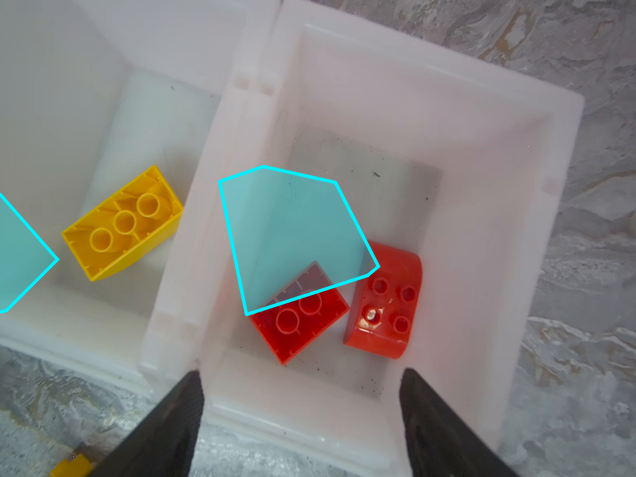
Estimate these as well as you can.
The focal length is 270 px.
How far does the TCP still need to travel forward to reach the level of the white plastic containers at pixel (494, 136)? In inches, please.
2.5
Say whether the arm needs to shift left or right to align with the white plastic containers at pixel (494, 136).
right
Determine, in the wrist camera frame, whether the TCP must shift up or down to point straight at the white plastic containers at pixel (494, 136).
up
